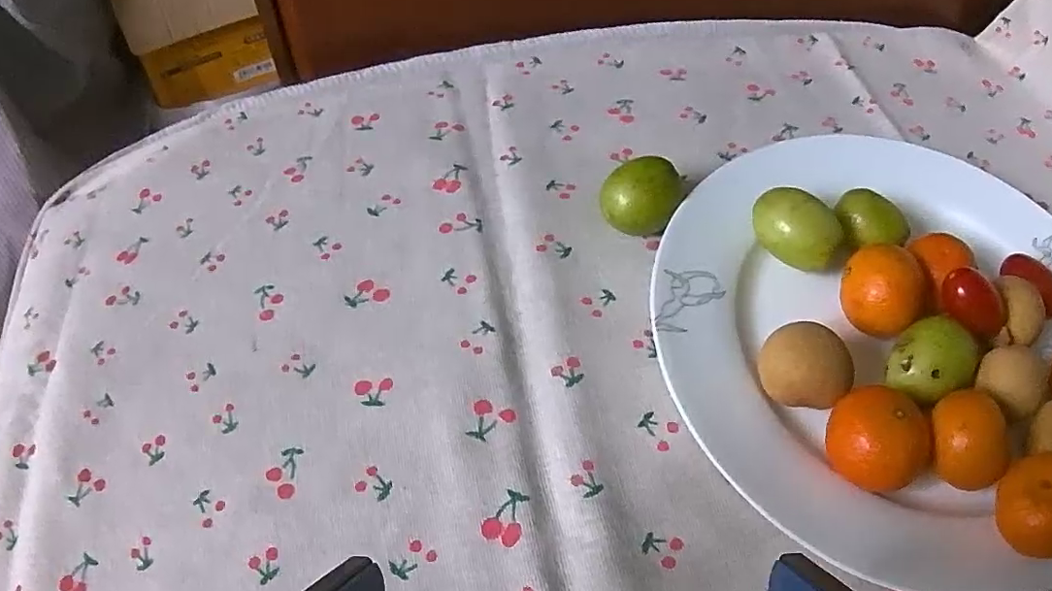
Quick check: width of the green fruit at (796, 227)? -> roughly 3.4 cm
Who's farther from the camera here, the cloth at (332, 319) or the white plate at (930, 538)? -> The farther one is the cloth.
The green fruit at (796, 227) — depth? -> Approximately 24.5 cm.
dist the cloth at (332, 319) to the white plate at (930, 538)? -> Roughly 21.8 cm in a straight line.
